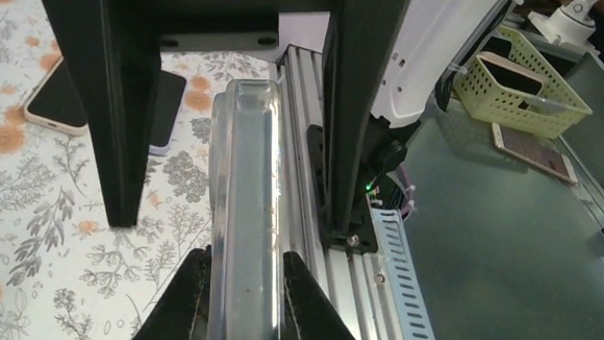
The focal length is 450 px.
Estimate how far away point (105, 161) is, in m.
0.138
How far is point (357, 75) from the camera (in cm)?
13.0
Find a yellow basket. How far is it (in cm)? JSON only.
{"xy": [543, 114], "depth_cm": 81.9}
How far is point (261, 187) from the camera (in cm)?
7.6
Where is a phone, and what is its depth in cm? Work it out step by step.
Position in the image: (519, 144)
Edge pixels: (493, 131), (574, 172)
Span in the image = √((574 - 493)² + (172 - 131)²) = 91 px
Real span ≈ 16.0 cm
Distance = focal length × real span / span in the image = 450 × 16.0 / 91 = 79.1 cm
